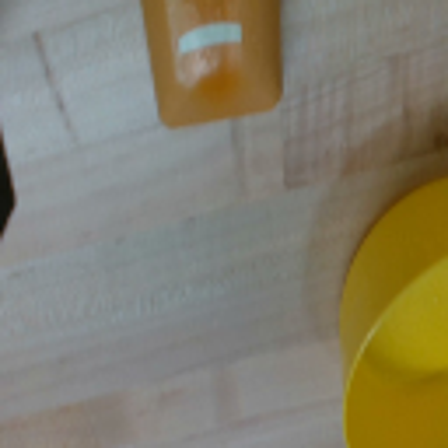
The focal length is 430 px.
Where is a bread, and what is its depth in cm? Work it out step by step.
Position in the image: (211, 61)
Edge pixels: (152, 63), (278, 55)
Size in the image = √((278 - 152)² + (63 - 55)²) = 126 px
Actual size ≈ 4.1 cm
Distance = focal length · actual size / size in the image = 430 · 4.1 / 126 = 14.0 cm
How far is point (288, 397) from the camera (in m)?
0.239
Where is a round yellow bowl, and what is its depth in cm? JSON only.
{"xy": [407, 323], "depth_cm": 22.4}
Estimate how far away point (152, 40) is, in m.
0.139
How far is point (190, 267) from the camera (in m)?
0.200
